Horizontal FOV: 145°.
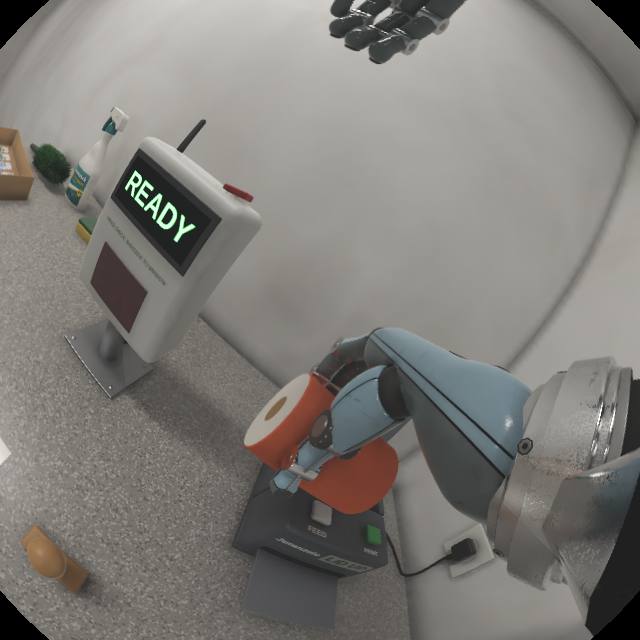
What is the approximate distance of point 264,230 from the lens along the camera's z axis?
0.49m

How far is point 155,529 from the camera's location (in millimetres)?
158

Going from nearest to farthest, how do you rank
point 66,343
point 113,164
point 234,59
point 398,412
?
point 398,412 < point 66,343 < point 234,59 < point 113,164

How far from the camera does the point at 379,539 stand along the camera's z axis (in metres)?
0.21

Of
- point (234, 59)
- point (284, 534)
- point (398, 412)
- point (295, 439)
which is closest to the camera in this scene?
point (398, 412)

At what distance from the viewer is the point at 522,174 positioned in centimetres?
39.5

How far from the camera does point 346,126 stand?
0.42 meters

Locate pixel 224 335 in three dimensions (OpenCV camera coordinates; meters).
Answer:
(-0.221, 0.036, 0.555)

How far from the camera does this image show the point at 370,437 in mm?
108

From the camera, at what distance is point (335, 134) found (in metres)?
0.43

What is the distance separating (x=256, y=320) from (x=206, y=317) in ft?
0.42

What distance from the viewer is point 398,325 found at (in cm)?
51.5

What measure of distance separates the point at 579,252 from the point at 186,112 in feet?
3.65

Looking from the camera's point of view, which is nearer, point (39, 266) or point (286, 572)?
point (286, 572)

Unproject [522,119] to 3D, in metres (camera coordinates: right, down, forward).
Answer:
(0.524, -0.519, 0.349)

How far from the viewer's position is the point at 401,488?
0.52m

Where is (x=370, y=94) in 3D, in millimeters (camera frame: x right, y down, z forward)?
(111, -497, 392)

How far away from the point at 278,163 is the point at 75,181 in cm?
53.7

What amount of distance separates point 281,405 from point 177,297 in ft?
0.45

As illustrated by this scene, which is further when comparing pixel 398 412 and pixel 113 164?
pixel 113 164

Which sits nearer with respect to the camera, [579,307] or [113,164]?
[579,307]

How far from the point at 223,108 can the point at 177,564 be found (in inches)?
31.78

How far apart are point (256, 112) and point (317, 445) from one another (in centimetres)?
62.8
